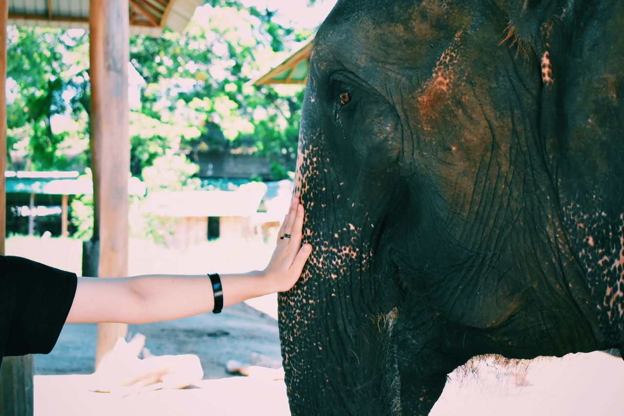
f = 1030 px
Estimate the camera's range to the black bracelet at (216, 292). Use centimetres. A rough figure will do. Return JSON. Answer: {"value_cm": 169}
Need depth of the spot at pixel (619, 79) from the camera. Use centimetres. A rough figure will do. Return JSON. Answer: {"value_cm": 132}
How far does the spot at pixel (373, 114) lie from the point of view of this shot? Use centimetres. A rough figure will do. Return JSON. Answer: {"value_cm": 148}
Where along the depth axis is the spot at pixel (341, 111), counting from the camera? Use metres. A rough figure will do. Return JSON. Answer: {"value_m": 1.51}
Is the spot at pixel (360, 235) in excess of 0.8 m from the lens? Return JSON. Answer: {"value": true}
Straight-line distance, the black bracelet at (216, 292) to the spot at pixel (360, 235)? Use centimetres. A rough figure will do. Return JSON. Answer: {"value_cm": 30}
